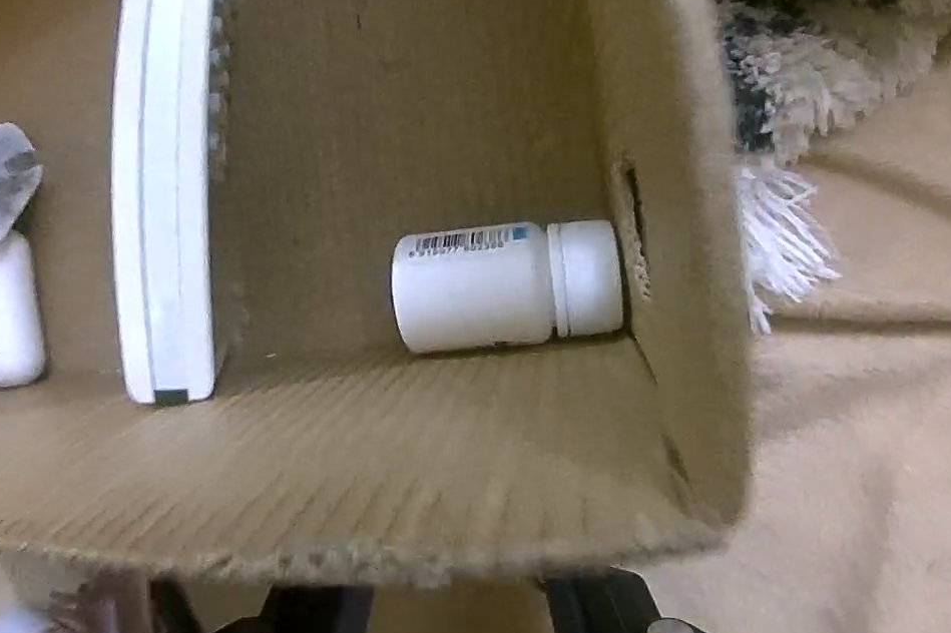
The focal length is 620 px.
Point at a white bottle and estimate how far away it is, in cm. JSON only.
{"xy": [474, 287], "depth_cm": 12.5}
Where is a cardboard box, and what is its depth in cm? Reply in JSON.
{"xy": [435, 65], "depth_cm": 13.7}
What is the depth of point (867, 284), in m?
0.122
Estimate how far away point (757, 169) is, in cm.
12.3
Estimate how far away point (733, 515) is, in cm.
4.9
